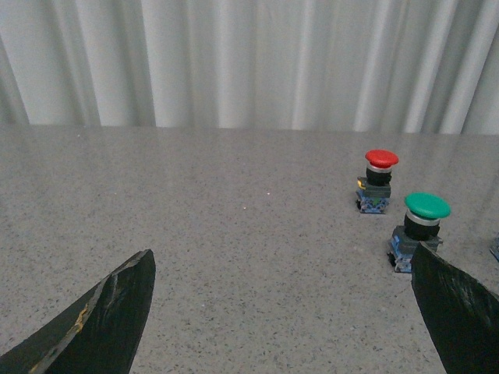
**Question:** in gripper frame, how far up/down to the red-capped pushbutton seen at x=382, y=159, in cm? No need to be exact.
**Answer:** down 8

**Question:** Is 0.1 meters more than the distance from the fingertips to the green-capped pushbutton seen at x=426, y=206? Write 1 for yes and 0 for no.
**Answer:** 0

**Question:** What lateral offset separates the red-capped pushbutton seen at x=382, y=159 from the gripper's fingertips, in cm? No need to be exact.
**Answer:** right 15

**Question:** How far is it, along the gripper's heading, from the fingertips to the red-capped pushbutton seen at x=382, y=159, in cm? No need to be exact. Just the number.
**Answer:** 26

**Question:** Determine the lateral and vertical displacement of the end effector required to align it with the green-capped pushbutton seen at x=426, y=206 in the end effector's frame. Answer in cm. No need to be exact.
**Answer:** right 15 and down 8

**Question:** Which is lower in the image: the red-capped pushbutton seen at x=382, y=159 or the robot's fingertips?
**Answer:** the robot's fingertips

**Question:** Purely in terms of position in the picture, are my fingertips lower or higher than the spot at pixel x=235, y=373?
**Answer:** higher

